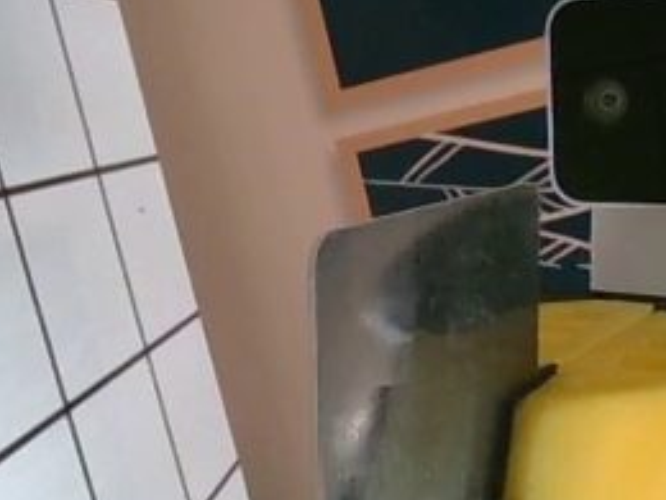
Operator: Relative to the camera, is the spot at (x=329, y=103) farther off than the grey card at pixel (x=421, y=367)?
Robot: yep
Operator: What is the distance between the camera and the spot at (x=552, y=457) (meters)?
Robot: Its depth is about 0.127m.
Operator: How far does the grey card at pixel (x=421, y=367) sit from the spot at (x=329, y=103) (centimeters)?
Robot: roughly 56.2cm
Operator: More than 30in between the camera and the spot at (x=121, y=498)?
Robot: nope
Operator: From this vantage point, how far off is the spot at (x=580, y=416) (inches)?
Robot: Looks like 5.0in.
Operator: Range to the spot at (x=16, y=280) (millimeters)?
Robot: It's about 436mm away.
